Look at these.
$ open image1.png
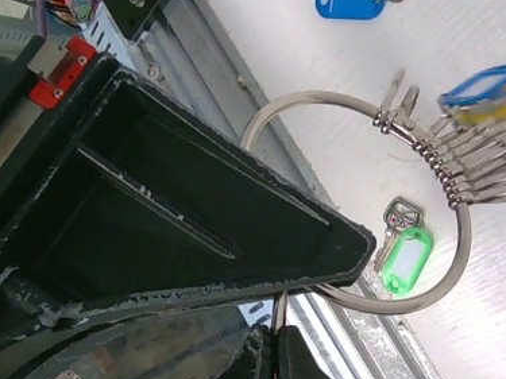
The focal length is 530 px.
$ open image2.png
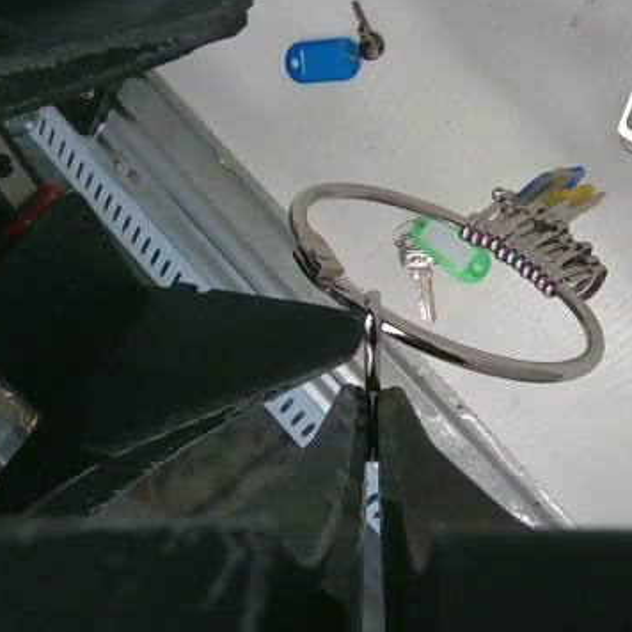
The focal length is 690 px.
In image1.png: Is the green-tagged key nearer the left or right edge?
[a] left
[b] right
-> b
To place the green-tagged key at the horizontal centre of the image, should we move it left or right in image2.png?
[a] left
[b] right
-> a
